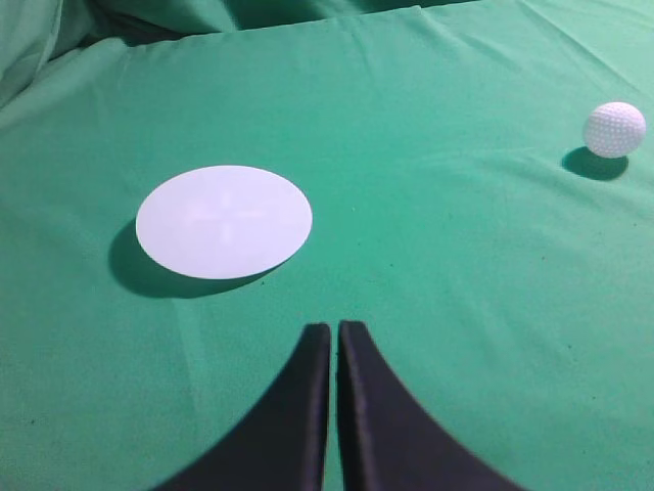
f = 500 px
Is the white round plate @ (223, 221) right of the gripper or left of it?
[A] left
[B] right
Answer: A
After going 40 cm forward, am I still short of the white round plate?
[A] Yes
[B] No
Answer: B
